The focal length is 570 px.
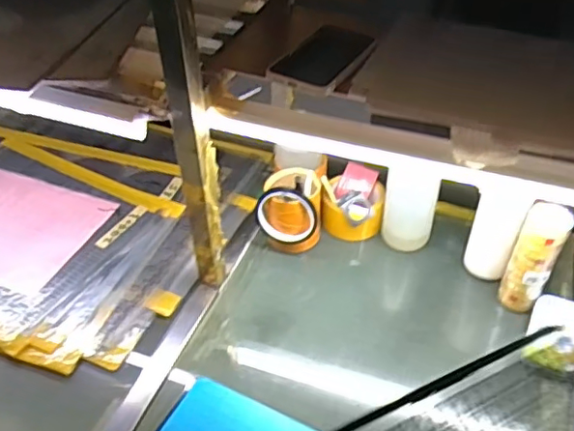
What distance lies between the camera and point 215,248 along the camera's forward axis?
0.77 meters

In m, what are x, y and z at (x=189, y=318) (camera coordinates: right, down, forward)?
(-0.132, 0.140, 0.782)

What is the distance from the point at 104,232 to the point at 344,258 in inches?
14.89

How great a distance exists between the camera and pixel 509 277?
29.99 inches

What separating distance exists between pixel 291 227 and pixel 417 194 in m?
0.19

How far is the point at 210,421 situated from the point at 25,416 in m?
0.23

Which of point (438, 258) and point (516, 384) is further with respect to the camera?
point (438, 258)

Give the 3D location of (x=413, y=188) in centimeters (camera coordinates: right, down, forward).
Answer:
(17.8, -3.7, 80.9)

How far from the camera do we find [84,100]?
718 millimetres

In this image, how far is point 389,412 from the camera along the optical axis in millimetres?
434

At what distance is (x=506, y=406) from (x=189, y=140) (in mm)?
414

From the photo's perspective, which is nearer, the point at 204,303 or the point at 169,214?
the point at 204,303

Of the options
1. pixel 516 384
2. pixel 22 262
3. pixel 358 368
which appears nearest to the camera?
pixel 516 384

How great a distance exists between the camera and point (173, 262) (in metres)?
0.85

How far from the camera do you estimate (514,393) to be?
47.7 centimetres

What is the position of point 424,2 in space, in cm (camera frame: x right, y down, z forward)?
(35.1, -54.4, 146.5)

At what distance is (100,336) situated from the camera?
754 millimetres

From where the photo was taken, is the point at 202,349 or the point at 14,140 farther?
the point at 14,140

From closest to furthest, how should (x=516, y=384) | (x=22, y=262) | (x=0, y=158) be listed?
1. (x=516, y=384)
2. (x=22, y=262)
3. (x=0, y=158)

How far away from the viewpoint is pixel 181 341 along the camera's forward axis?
755mm

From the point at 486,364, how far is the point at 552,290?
0.39 metres

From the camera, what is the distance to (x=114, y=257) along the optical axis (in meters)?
0.85

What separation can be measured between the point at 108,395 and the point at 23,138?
555 millimetres
